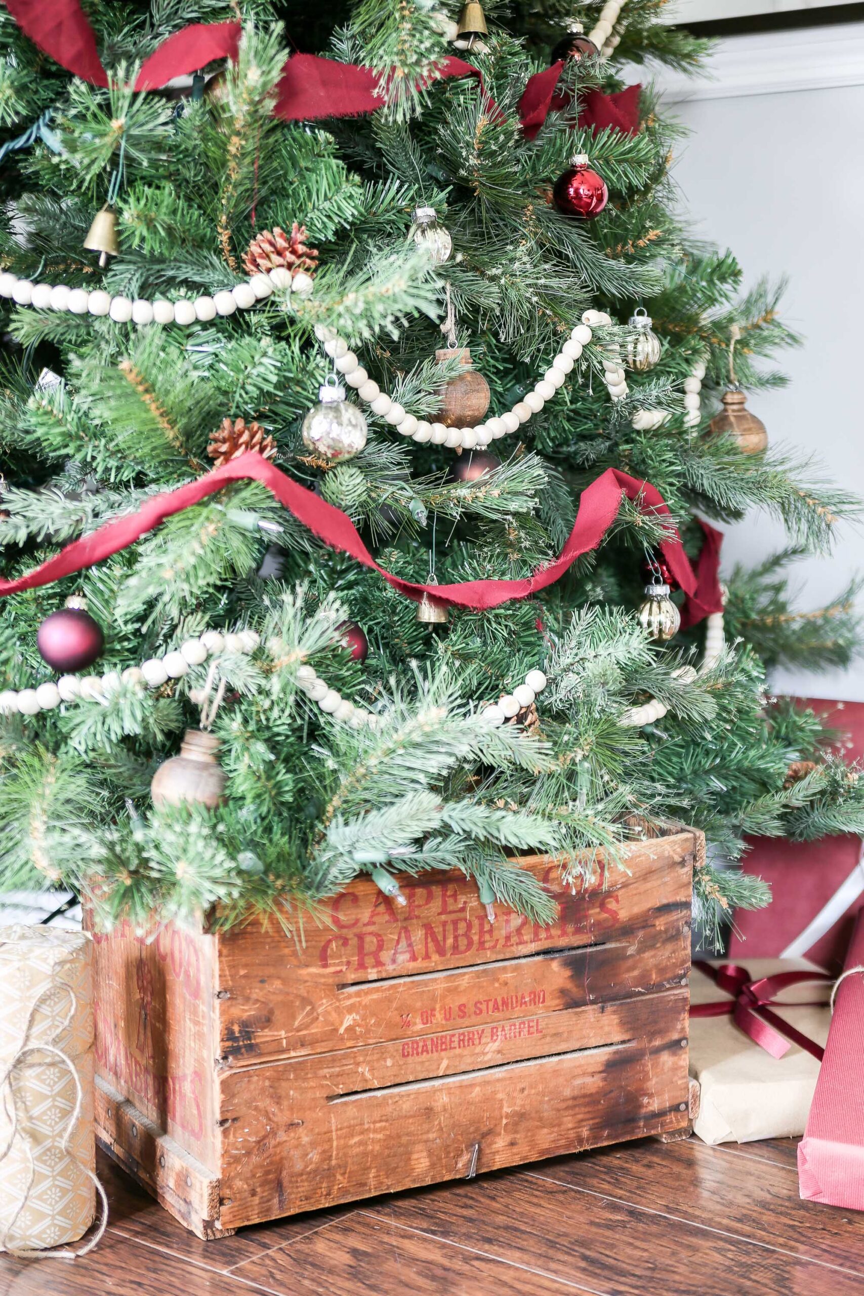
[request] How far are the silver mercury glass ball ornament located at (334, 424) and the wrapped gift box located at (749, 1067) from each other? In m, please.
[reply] 0.85 metres
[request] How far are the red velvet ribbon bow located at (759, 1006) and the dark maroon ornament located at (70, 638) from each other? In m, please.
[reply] 0.96 metres
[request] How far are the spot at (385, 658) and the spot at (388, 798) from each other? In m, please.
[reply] 0.21 metres
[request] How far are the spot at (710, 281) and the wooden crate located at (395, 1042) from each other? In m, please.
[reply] 0.98 metres
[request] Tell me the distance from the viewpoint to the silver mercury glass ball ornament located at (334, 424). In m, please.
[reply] 1.71 metres
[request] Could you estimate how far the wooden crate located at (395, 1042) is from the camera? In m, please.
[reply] 1.78 metres
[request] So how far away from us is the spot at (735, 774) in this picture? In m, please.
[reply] 2.15 metres
